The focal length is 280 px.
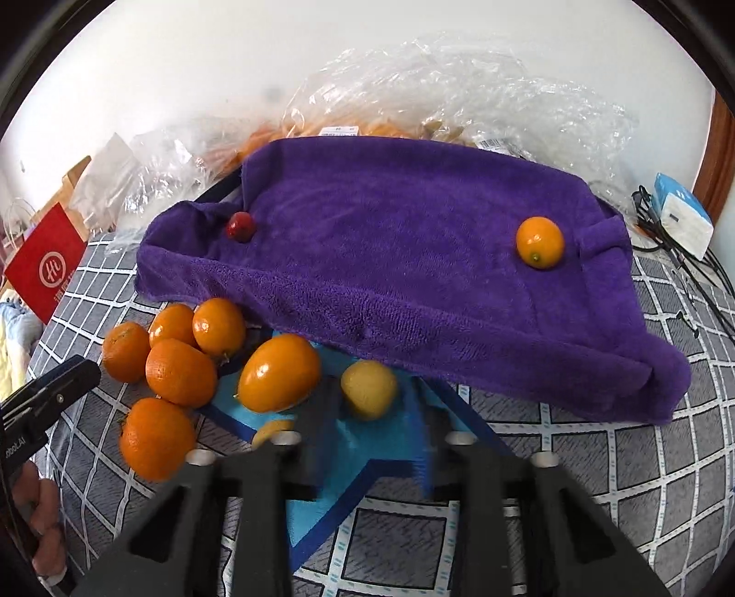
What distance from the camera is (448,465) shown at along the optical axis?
6.8cm

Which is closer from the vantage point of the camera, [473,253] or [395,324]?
[395,324]

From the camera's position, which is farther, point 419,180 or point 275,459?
point 419,180

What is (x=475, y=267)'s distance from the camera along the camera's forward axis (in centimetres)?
16.3

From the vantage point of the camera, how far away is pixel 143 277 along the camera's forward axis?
0.542 ft

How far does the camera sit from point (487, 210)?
205 mm

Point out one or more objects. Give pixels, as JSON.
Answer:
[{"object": "small yellow fruit", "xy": [272, 433]}]

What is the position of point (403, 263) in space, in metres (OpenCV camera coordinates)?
(0.018, -0.030, 0.170)

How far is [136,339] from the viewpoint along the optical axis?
129 mm

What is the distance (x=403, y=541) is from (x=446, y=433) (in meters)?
0.054

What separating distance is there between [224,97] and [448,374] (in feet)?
1.768

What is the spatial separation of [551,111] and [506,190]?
0.146 metres

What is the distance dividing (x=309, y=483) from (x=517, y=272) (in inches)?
6.15

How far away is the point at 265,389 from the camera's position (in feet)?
0.348

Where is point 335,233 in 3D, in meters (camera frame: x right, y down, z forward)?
(-0.027, -0.056, 0.193)

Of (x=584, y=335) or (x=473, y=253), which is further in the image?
(x=473, y=253)

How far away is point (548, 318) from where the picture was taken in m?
0.136

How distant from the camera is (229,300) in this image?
0.139 metres
